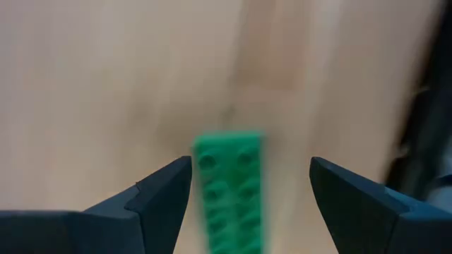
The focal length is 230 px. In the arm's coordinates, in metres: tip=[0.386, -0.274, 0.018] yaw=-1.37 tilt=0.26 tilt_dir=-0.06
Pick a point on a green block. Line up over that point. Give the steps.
Green block: at (229, 190)
Going straight down, the gripper lands at: (247, 164)
Error right in the picture ≈ -0.009 m
Error up in the picture ≈ -0.014 m
Picture right, in the arm's axes = (cos(yaw), sin(yaw)) = (cos(-1.37), sin(-1.37)) = (0.199, -0.980)
Picture up, in the arm's axes = (-sin(yaw), cos(yaw)) = (0.980, 0.199)
Move = error right × picture right + error up × picture up = -0.009 × (0.199, -0.980) + (-0.014) × (0.980, 0.199) = (-0.016, 0.006) m
Target = tip + move = (0.386, -0.274) + (-0.016, 0.006) = (0.370, -0.268) m
Length of the move = √((-0.016)² + 0.006²) = 0.017 m
Already lined up (within 0.02 m)? 0.017 < 0.02, so yes
